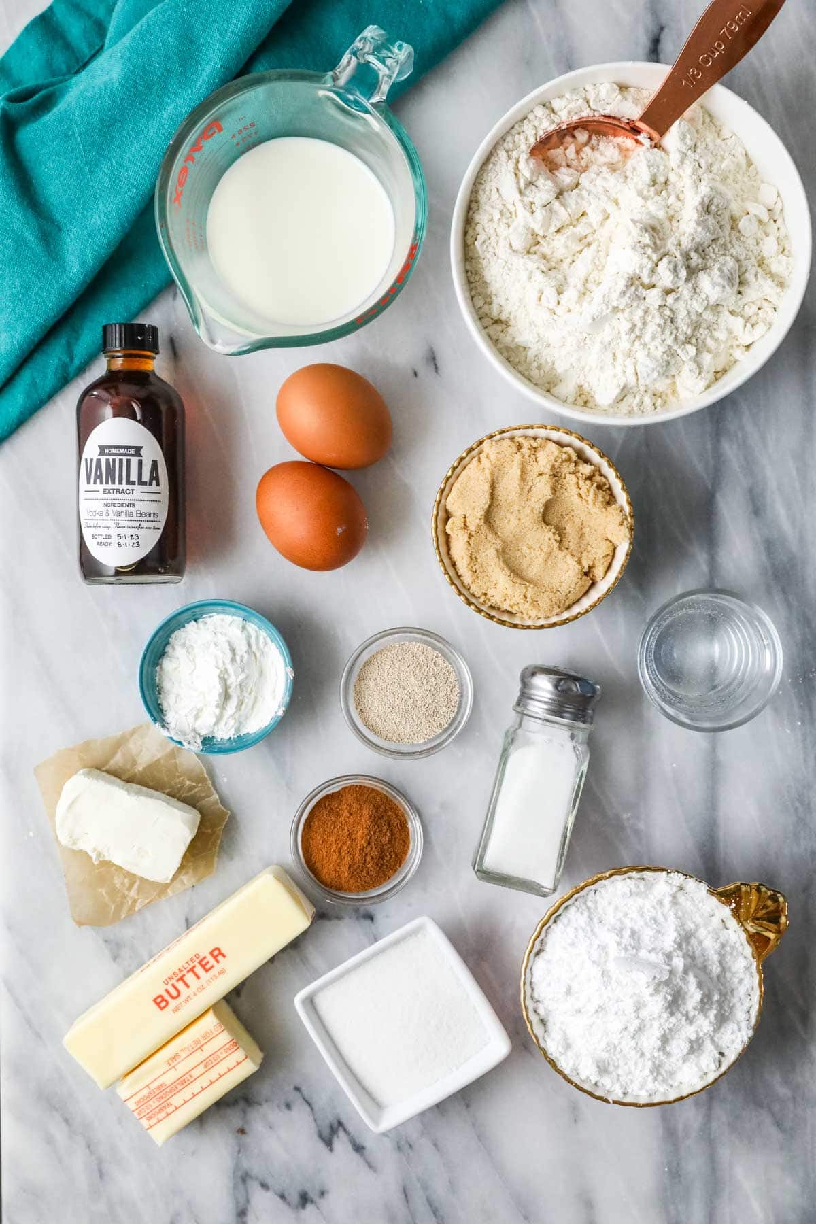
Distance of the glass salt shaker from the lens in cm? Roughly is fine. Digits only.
54
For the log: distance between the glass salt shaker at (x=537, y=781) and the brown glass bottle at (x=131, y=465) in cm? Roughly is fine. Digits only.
23
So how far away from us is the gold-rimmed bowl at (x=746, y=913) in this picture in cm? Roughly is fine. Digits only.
53
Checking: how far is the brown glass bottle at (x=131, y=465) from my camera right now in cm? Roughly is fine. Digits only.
52
